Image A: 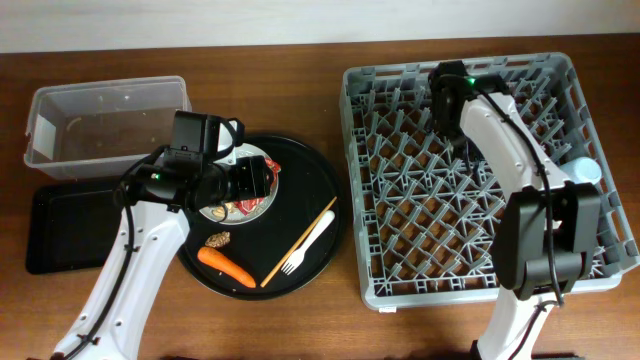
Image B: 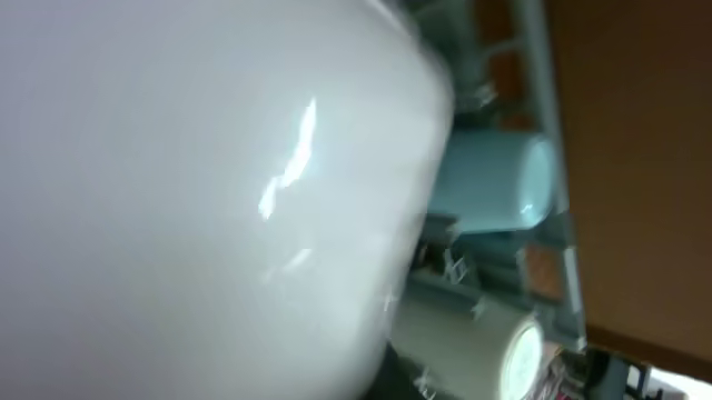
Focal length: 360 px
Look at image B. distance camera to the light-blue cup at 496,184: 8.0 inches.
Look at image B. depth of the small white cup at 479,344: 8.1 inches.
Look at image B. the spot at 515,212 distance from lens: 8.0 inches.
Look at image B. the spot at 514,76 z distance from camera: 8.8 inches.
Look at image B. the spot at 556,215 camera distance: 9.7 inches.
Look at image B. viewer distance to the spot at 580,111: 9.0 inches.
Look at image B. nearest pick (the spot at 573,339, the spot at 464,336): The spot at 464,336.
